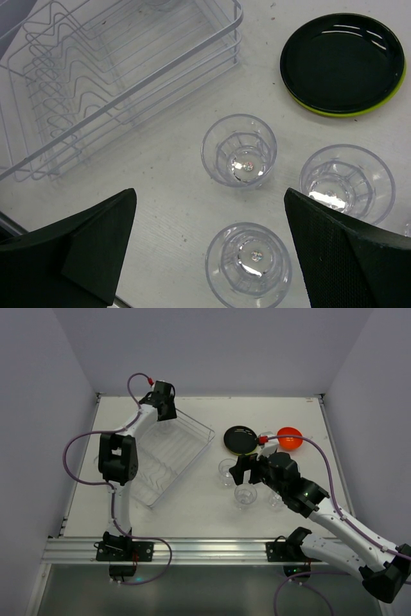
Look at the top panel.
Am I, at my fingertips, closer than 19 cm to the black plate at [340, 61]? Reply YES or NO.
NO
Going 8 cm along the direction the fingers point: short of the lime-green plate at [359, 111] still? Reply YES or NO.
YES
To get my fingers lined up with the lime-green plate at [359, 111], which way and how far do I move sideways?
Approximately 18.5 cm right.
